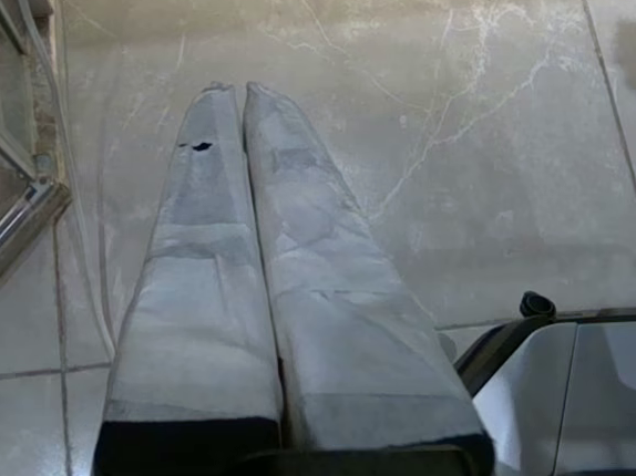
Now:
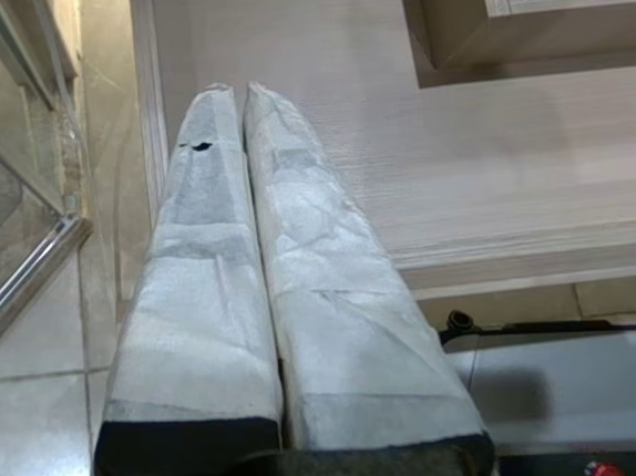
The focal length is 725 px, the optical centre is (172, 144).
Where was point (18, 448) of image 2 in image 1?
out of view
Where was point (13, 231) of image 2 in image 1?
out of view
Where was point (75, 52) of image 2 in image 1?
out of view
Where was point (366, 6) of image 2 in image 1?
moved
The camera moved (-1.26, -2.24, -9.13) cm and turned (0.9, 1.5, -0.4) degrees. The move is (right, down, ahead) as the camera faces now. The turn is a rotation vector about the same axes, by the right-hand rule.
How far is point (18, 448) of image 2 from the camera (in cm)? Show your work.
In image 1: out of view, so can't triangulate
Depth by eye ≈ 45.2 cm
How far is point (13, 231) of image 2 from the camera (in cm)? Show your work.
In image 1: out of view, so can't triangulate
Depth by eye ≈ 48.3 cm
